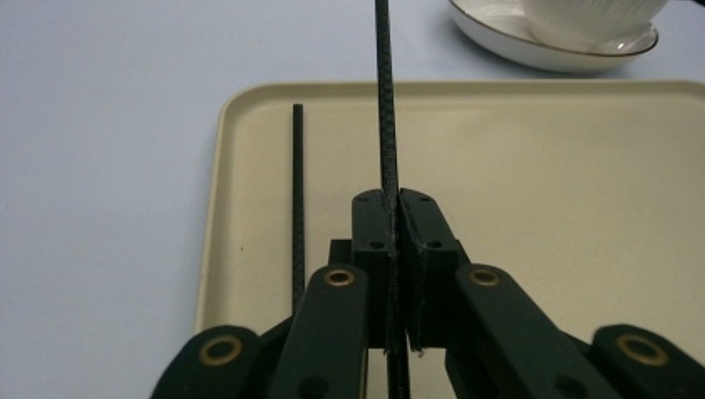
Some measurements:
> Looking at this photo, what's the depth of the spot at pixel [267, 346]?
The depth is 2.3in.
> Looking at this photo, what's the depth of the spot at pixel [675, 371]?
The depth is 1.9in.
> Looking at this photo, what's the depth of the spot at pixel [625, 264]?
The depth is 6.8in.
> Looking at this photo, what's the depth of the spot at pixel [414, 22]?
The depth is 13.6in.
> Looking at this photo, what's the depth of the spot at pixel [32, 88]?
The depth is 8.8in.
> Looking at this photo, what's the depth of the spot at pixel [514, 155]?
The depth is 8.7in.
